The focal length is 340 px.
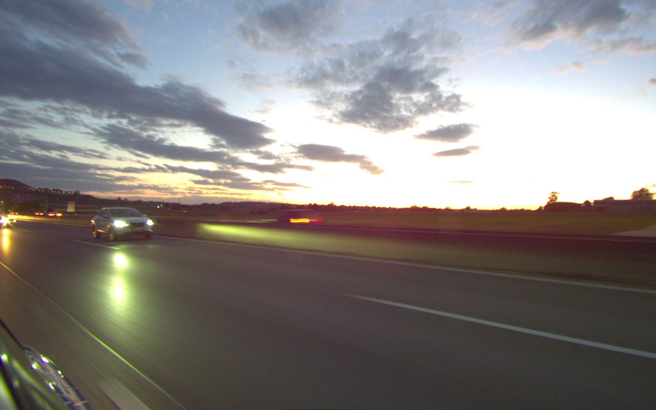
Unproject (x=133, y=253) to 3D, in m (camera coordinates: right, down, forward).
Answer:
(-6.60, 1.68, 11.86)

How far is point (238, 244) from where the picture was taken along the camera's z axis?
14.7 m

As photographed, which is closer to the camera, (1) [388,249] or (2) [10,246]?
(1) [388,249]

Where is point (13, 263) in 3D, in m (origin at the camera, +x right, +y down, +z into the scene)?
(-9.04, 1.70, 9.97)

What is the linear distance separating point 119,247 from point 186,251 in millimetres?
3590

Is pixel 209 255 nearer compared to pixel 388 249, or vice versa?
pixel 388 249

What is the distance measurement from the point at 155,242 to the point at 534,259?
1514 cm

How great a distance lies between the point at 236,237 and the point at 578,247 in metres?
12.3

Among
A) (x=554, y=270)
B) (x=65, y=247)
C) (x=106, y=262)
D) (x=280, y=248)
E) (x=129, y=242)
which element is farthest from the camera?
(x=129, y=242)

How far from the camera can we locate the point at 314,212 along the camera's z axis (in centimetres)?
3047

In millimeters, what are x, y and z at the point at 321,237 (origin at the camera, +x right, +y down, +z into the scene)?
(-57, 1136, 11945)

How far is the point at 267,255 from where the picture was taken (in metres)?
11.0

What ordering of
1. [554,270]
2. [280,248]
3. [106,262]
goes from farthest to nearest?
[280,248], [106,262], [554,270]

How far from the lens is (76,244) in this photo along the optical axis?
15.8 metres

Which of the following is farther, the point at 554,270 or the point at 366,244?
the point at 366,244

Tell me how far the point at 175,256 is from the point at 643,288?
11.5 m

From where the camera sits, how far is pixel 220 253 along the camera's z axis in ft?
38.3

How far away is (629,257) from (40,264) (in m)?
14.4

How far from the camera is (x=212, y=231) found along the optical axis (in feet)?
54.5

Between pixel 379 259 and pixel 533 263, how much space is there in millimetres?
3915

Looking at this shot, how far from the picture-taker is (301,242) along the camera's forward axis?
1251 centimetres

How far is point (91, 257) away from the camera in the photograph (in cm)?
1098

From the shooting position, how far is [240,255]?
436 inches
